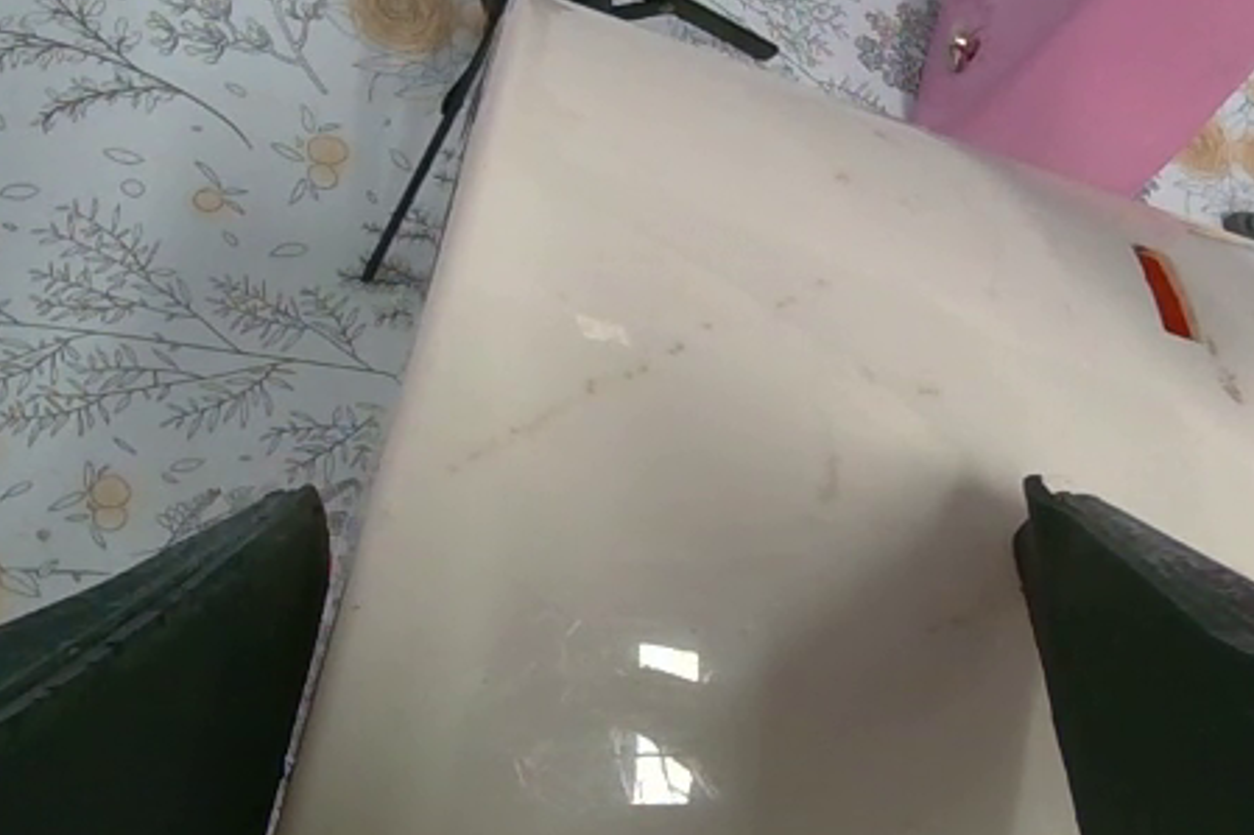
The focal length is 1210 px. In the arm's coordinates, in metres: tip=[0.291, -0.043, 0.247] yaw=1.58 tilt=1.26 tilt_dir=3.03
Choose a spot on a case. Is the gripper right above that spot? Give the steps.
Case: pixel (769, 417)
Where the gripper would land: (683, 521)
Offset right in the image ≈ 0.004 m
Offset up in the image ≈ 0.008 m
Image right, in the arm's axes = (cos(yaw), sin(yaw)) = (cos(1.58), sin(1.58)) = (-0.009, 1.000)
Image up, in the arm's axes = (-sin(yaw), cos(yaw)) = (-1.000, -0.009)
Move = offset right × image right + offset up × image up = 0.004 × (-0.009, 1.000) + 0.008 × (-1.000, -0.009) = (-0.008, 0.004) m
New position = tip + move = (0.291, -0.043) + (-0.008, 0.004) = (0.283, -0.039) m
Length of the move = √((-0.008)² + 0.004²) = 0.009 m
Lined up (within 0.02 m)? 0.009 < 0.02, so yes
